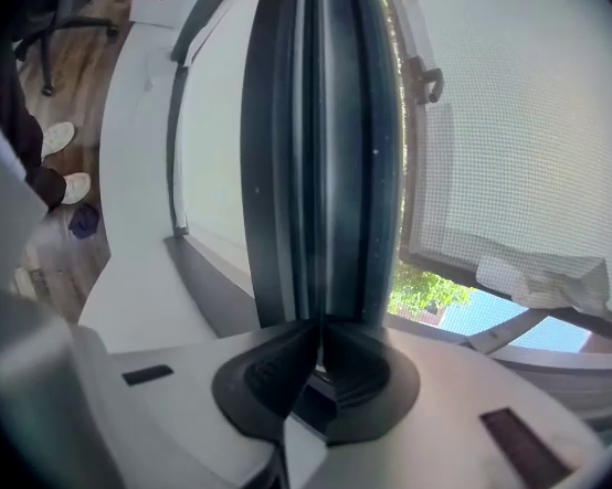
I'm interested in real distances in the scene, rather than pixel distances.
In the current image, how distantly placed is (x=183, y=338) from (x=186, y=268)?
9.78 inches

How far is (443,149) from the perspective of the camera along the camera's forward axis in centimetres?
23.4

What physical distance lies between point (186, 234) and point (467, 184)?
987mm

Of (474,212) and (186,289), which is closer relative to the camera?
(474,212)

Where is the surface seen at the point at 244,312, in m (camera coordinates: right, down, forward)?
(-0.094, 0.104, 0.239)

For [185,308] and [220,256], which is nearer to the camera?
[185,308]

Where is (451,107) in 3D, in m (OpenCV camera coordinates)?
(0.276, -0.263, 0.191)

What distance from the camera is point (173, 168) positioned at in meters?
0.612

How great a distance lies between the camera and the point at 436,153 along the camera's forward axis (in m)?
0.247

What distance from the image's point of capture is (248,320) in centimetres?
22.5

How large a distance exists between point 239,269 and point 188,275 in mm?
136

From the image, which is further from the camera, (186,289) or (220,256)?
(220,256)

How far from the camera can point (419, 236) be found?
0.312 meters

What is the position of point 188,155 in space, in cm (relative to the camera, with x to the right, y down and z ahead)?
(-50.7, -37.1, 58.0)

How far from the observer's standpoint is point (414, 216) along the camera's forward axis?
304 mm

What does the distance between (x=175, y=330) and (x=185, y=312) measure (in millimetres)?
40

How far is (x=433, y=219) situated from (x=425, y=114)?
221 millimetres

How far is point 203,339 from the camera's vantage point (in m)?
0.194

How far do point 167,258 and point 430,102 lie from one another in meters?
0.815

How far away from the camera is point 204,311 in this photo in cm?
24.6

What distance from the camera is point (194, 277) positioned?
1.135 ft

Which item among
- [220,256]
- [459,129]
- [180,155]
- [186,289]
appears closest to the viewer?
[459,129]

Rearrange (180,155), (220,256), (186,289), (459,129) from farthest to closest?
(180,155) → (220,256) → (186,289) → (459,129)
